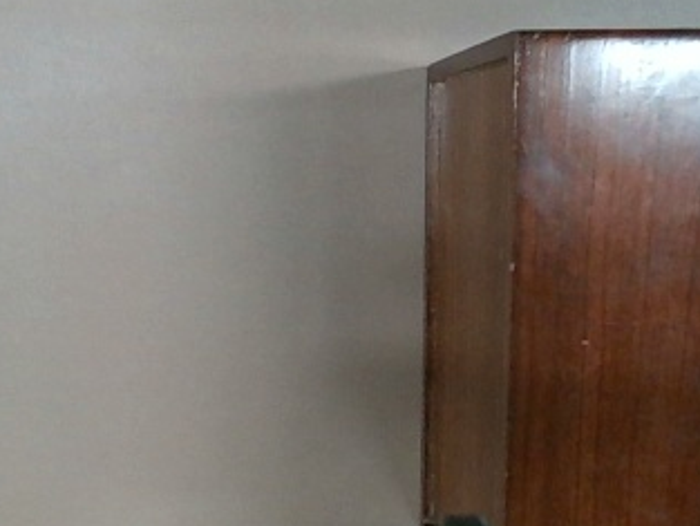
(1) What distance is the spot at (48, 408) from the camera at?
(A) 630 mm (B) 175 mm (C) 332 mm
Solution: A
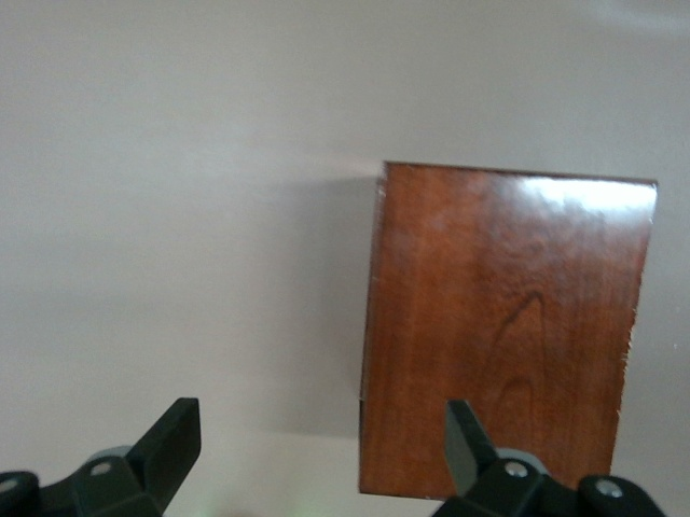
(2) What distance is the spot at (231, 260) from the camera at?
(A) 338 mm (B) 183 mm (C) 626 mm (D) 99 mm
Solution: C
